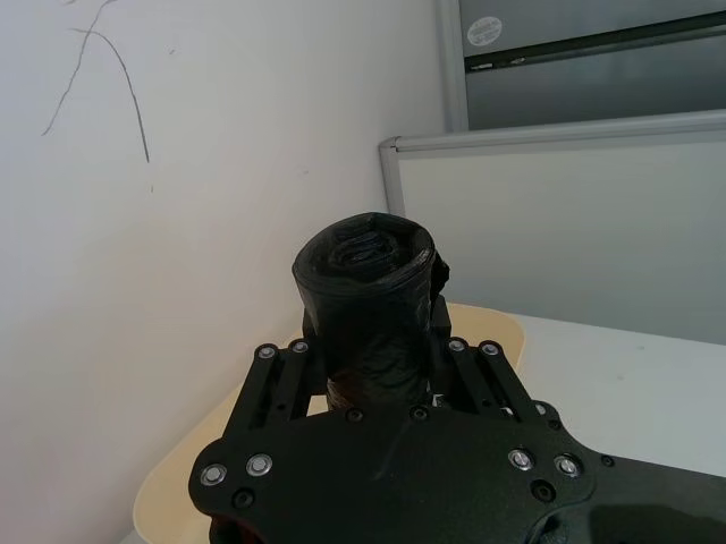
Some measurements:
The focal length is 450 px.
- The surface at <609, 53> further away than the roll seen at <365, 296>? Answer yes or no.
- Yes
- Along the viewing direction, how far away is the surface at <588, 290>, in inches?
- Roughly 27.6 in
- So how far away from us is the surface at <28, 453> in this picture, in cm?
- Roughly 34.9 cm
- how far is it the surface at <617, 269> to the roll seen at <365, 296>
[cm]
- Roughly 65.3 cm
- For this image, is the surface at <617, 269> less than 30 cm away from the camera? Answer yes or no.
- No
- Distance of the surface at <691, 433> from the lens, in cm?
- Roughly 46.5 cm
